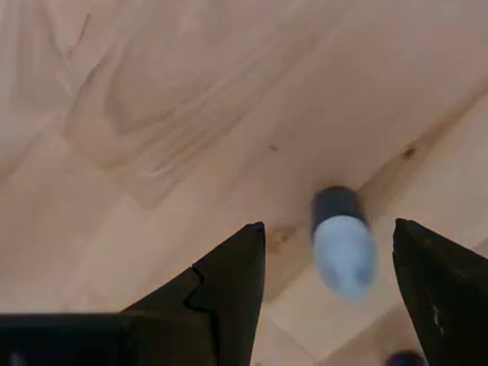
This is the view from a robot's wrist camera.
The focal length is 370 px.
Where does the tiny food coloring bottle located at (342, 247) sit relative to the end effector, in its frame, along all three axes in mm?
right by 6 mm, down by 8 mm, forward by 3 mm

